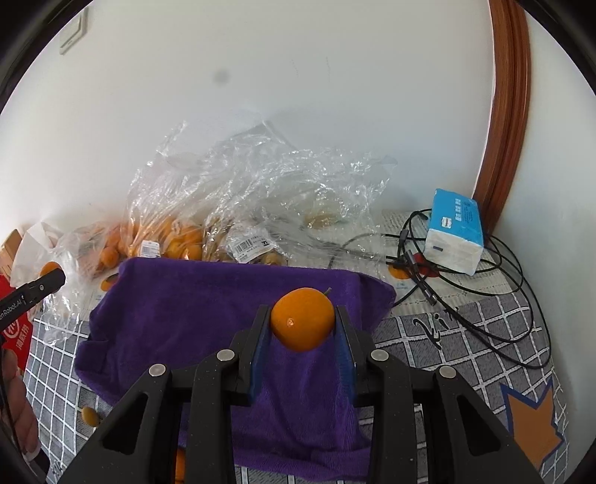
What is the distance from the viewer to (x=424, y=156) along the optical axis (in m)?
0.337

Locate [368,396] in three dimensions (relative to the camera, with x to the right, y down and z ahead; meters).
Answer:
(0.021, 0.046, 0.062)

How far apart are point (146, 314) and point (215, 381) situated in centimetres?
26.9

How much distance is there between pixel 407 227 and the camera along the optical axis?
14.13 inches

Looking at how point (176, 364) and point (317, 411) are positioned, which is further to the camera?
point (176, 364)

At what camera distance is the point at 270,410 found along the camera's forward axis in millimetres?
173

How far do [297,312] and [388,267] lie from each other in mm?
234

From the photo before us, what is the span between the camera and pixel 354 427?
0.138m

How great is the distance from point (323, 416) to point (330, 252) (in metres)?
0.200

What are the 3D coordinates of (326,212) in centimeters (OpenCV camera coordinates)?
(3.4, -5.9, 32.5)

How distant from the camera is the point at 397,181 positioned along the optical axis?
0.369m

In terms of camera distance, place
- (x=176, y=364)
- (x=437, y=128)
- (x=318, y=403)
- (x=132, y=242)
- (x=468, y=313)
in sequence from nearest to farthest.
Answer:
(x=318, y=403)
(x=176, y=364)
(x=468, y=313)
(x=437, y=128)
(x=132, y=242)

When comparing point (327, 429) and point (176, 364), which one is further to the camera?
point (176, 364)

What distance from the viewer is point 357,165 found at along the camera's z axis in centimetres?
24.0

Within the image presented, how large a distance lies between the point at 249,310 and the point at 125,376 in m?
0.186

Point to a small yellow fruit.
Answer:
(90,416)

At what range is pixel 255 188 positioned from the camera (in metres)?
0.309

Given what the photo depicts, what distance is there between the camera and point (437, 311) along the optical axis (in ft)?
0.786

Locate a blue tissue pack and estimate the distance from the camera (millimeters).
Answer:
(456, 231), 259 millimeters
